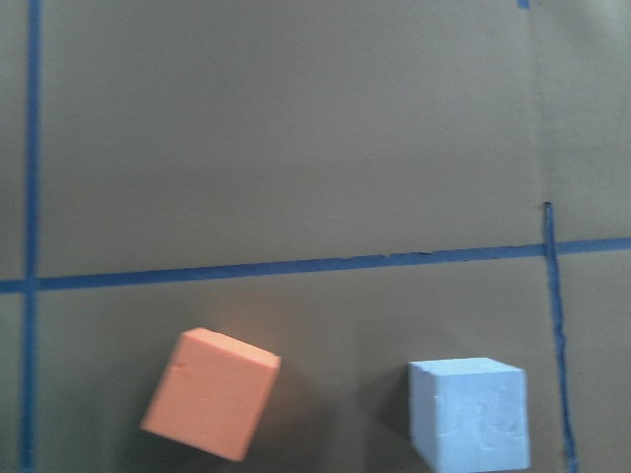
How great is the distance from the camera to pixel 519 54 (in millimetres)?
394

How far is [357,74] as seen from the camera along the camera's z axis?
0.383 metres

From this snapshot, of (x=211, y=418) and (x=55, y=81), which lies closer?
(x=211, y=418)

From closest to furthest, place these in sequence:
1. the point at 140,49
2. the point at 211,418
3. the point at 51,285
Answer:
1. the point at 211,418
2. the point at 51,285
3. the point at 140,49

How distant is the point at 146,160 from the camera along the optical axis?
0.365 m

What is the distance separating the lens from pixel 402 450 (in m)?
0.354

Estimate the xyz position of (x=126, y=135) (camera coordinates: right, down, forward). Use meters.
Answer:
(-0.151, -0.083, 0.366)

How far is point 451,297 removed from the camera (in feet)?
1.210

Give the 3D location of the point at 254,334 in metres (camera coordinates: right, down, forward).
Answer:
(-0.047, 0.074, 0.355)

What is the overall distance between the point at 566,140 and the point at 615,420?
0.233 m

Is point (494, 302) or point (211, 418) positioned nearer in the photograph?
point (211, 418)

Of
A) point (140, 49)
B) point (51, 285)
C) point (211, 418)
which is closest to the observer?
point (211, 418)

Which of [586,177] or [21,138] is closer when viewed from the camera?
[21,138]

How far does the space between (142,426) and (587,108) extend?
1.460ft

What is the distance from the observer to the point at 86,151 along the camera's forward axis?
363 millimetres

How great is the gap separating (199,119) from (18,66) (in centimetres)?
15.1

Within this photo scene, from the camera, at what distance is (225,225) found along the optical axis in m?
0.364

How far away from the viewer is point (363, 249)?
369 millimetres

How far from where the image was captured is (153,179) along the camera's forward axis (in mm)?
364

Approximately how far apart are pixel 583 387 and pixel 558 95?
9.63 inches

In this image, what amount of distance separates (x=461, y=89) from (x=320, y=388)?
272 mm

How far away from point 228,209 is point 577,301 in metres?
0.293

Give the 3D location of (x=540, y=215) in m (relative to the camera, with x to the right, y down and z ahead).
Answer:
(0.187, -0.020, 0.381)
